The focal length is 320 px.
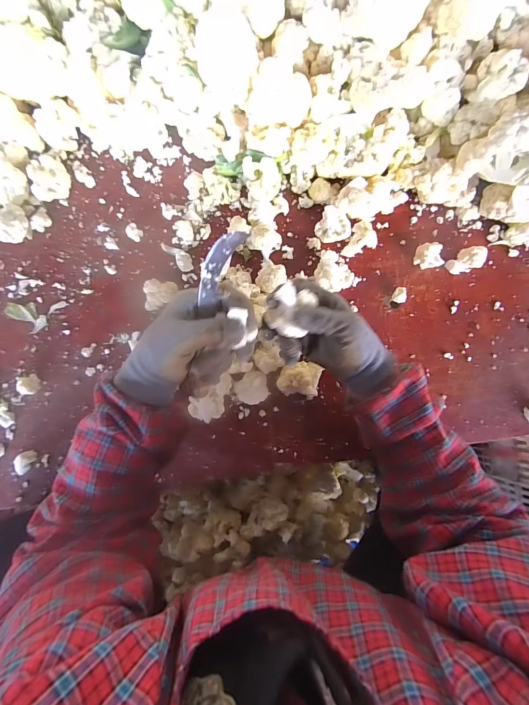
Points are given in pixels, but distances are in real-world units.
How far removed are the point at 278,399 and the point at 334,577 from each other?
25.0 centimetres

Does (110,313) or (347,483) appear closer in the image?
(110,313)

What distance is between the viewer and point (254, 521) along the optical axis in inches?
20.25

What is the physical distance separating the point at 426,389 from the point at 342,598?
0.654 ft

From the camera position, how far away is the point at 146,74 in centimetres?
50.6

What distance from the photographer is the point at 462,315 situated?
52.0 centimetres

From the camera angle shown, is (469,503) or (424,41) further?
(424,41)

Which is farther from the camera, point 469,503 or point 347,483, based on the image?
point 347,483

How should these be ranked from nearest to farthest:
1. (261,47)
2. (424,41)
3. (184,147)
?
(424,41)
(261,47)
(184,147)

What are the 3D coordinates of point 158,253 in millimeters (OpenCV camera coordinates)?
(-178, -165, 537)

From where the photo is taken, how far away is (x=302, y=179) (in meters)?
0.539

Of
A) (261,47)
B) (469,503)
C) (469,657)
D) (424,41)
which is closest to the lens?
(469,657)

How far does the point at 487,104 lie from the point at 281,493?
2.106 ft

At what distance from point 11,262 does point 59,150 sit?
212 mm

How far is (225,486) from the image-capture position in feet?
1.774

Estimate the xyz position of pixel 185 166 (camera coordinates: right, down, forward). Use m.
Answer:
(-0.139, -0.329, 0.566)

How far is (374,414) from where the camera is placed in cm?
33.1

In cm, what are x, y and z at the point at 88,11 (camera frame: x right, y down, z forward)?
(-28.6, -55.6, 52.3)

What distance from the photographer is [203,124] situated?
523 millimetres

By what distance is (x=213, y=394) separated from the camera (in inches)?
18.75

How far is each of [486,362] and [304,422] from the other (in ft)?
0.997

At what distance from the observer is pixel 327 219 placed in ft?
1.679

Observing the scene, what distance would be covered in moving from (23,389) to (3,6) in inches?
20.92
